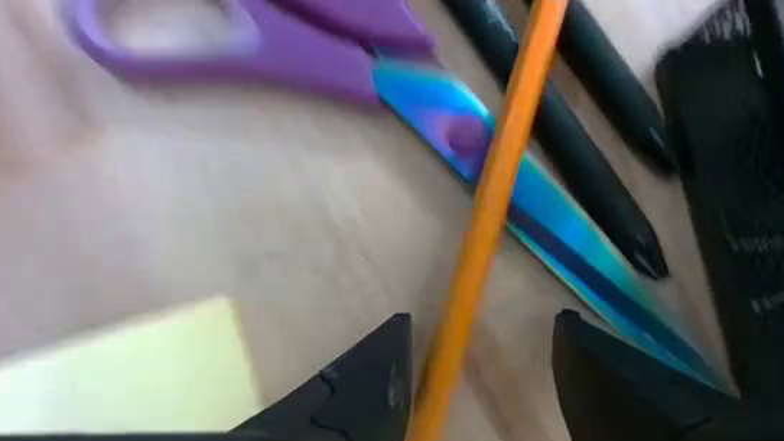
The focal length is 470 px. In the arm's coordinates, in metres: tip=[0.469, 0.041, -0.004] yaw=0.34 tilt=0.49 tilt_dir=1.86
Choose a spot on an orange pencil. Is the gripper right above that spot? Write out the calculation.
Orange pencil: at (485, 232)
Where the gripper would land: (488, 338)
Gap right in the picture ≈ -0.002 m
Gap up in the picture ≈ 0.026 m
Picture right, in the arm's axes = (cos(yaw), sin(yaw)) = (cos(0.34), sin(0.34)) = (0.943, 0.333)
Picture up, in the arm's axes = (-sin(yaw), cos(yaw)) = (-0.333, 0.943)
Move = gap right × picture right + gap up × picture up = -0.002 × (0.943, 0.333) + 0.026 × (-0.333, 0.943) = (-0.011, 0.024) m
New position = tip + move = (0.469, 0.041) + (-0.011, 0.024) = (0.458, 0.065) m
Distance to move = √((-0.011)² + 0.024²) = 0.026 m
Lined up (within 0.02 m)? 0.026 ≥ 0.02, so no
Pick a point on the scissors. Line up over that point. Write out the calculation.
Scissors: at (348, 64)
Where the gripper would land: (488, 338)
Gap right in the picture ≈ -0.037 m
Gap up in the picture ≈ 0.070 m
Picture right, in the arm's axes = (cos(yaw), sin(yaw)) = (cos(0.34), sin(0.34)) = (0.943, 0.333)
Picture up, in the arm's axes = (-sin(yaw), cos(yaw)) = (-0.333, 0.943)
Move = gap right × picture right + gap up × picture up = -0.037 × (0.943, 0.333) + 0.070 × (-0.333, 0.943) = (-0.058, 0.054) m
New position = tip + move = (0.469, 0.041) + (-0.058, 0.054) = (0.411, 0.095) m
Distance to move = √((-0.058)² + 0.054²) = 0.079 m
Lined up before moving (within 0.02 m)? 0.079 ≥ 0.02, so no
